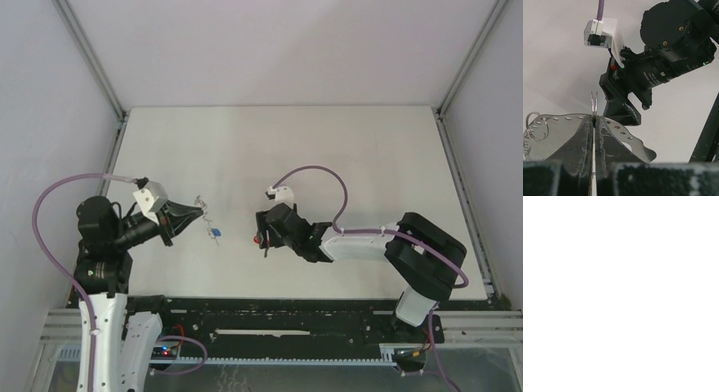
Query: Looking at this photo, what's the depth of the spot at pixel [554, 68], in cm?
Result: Approximately 52.6 cm
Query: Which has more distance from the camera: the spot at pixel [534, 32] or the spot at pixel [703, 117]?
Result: The spot at pixel [534, 32]
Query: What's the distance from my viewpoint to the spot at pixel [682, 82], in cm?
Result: Approximately 54.1 cm
